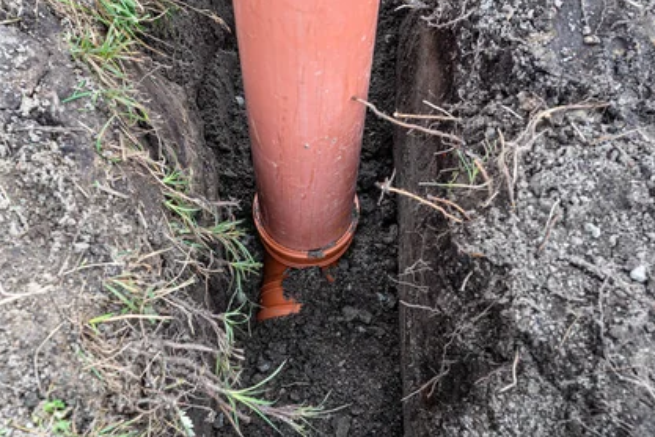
The distance from the exposed root at (528, 142) to point (385, 345) is 351 mm.
The distance from point (627, 49) to point (55, 91) is 557 mm.
Point (259, 282) lies at roughly 966 mm from the camera.
The estimated depth of the exposed root at (528, 142) from the camera is 658 mm.
Measured from the camera, point (627, 49) is 676 mm away.
In camera coordinates, point (385, 345) has a depth of 906 mm.
